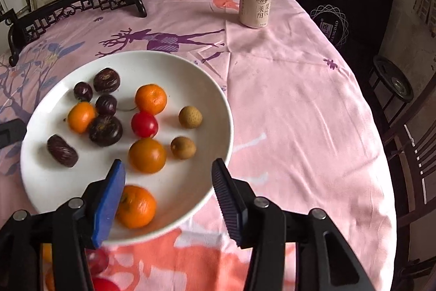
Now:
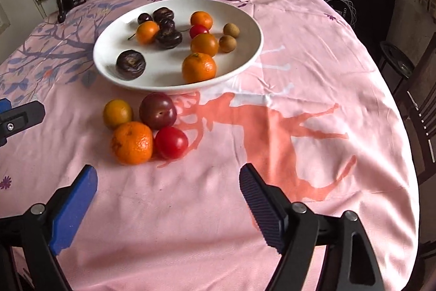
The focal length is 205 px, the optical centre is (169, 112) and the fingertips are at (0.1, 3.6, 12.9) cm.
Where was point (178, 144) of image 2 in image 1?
out of view
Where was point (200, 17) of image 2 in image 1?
[147, 97]
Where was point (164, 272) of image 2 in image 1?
out of view
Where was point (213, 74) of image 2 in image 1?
[150, 218]
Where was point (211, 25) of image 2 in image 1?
[163, 106]
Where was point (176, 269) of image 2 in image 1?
out of view
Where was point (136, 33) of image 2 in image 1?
[67, 120]
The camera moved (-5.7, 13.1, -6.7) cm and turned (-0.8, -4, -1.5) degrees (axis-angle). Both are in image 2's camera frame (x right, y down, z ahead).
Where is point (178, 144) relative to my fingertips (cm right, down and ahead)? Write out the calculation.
Same point in image 1: out of view, so can't triangulate
Estimated depth ≈ 18.6 cm
Right of the camera = (x - centre x) × depth / focal length = (178 - 169) × 18.6 / 205 = 0.8 cm
Down from the camera = (y - centre y) × depth / focal length = (144 - 112) × 18.6 / 205 = 2.9 cm
From the fingertips = (right, down, depth) - fingertips = (0.8, 2.9, 18.6) - (0.1, 3.6, 12.9) = (0.7, -0.7, 5.7) cm
If I closed now, would that point be between the fingertips? no
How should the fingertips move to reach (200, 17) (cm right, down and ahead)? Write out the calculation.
Same point in image 1: (147, 97)
Lens distortion: too large to triangulate
Estimated depth ≈ 29.9 cm
Right of the camera ≈ 4.8 cm
Down from the camera ≈ -15.1 cm
From the fingertips = (right, down, depth) - fingertips = (4.8, -15.1, 29.9) - (0.1, 3.6, 12.9) = (4.7, -18.7, 17.0) cm
If I closed now, would that point be between the fingertips? no
